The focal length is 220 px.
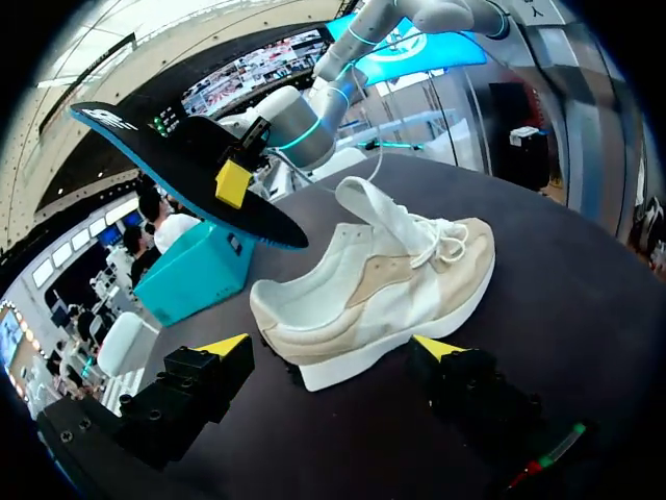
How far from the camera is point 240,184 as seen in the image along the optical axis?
0.154 meters

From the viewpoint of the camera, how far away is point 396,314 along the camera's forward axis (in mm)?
177

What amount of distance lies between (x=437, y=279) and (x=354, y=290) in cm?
8.3

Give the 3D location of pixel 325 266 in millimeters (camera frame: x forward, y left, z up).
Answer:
(232, 6, -12)

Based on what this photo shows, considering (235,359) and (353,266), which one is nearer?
(235,359)

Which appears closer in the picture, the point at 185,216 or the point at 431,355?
the point at 431,355

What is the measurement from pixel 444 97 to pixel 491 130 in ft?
5.584

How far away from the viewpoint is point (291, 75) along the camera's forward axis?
16.540 feet

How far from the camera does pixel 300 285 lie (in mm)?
230

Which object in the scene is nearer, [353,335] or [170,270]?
[353,335]

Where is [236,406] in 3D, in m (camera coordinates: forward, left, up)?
(0.214, 0.120, -0.194)

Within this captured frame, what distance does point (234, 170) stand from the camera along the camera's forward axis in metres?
0.152

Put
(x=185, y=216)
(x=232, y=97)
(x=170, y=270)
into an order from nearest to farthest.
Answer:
(x=170, y=270), (x=185, y=216), (x=232, y=97)

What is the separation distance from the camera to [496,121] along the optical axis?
3.889 ft

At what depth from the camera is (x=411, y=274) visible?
0.172 meters

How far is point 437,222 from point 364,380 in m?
0.176

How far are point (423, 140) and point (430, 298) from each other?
4007 millimetres

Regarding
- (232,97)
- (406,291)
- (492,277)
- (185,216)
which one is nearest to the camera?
(406,291)

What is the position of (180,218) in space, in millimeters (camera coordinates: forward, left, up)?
(1296, 1075, 264)

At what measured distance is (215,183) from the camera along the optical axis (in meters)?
0.147

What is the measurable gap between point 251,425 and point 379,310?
0.202m

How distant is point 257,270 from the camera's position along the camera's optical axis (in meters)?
0.499

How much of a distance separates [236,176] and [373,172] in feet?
2.258
